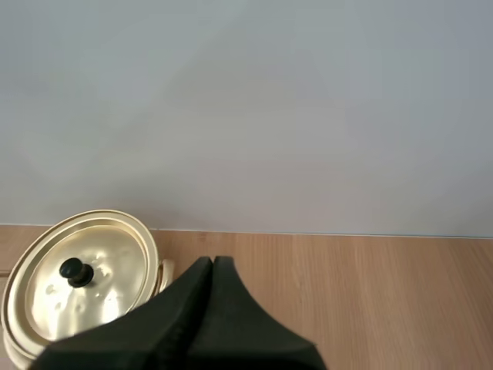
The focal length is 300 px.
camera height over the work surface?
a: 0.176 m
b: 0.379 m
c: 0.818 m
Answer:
b
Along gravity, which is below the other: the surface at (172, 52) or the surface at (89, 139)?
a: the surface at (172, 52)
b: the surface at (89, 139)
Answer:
b
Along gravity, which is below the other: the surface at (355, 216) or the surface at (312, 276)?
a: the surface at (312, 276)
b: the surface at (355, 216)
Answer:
a
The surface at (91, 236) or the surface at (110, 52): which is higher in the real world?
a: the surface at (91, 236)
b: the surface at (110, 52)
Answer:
b
